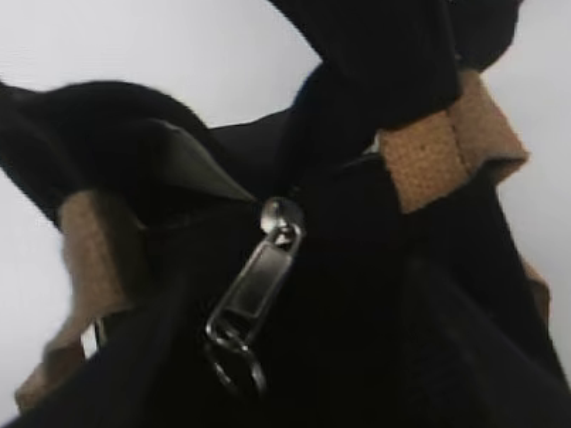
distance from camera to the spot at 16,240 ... 33.8 cm
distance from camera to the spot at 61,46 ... 35.3 cm
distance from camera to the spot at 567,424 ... 7.4 cm
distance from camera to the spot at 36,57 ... 35.3 cm
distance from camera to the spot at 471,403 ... 8.2 cm
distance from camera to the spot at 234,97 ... 34.6 cm
